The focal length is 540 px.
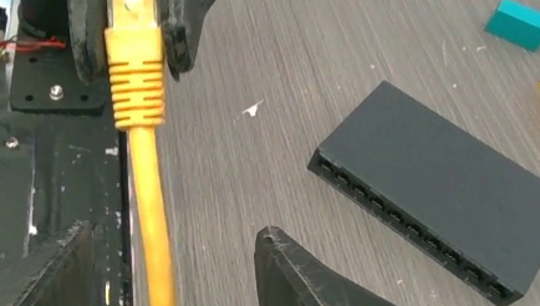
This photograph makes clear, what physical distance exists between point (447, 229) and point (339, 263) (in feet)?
0.24

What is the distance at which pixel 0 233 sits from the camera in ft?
1.03

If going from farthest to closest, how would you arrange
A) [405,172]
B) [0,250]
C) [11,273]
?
[405,172]
[0,250]
[11,273]

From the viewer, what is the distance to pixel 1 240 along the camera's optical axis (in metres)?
0.31

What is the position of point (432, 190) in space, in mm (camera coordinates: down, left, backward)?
(26, -108, -388)

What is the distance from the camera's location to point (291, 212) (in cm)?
38.0

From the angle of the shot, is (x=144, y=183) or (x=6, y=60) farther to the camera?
(x=6, y=60)

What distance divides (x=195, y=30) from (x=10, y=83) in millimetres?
320

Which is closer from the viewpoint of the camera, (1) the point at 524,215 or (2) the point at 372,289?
(2) the point at 372,289

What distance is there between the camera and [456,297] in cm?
36.9

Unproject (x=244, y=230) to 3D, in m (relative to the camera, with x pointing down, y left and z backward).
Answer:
(0.052, 0.018, -0.362)

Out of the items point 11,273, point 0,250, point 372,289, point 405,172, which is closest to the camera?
point 11,273

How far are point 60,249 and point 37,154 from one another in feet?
0.89

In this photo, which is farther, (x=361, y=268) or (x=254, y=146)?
(x=254, y=146)

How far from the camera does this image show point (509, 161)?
420mm

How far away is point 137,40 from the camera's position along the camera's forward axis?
115 millimetres

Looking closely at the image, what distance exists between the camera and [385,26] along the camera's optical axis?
53.0cm

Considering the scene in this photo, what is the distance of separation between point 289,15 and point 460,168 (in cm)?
21.0

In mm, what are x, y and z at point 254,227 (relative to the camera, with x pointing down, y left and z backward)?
(50, 12, -366)

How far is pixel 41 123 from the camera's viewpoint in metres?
0.37

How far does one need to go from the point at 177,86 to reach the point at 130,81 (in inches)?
12.51

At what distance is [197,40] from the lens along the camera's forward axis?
123mm

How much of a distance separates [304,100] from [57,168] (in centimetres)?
20.3
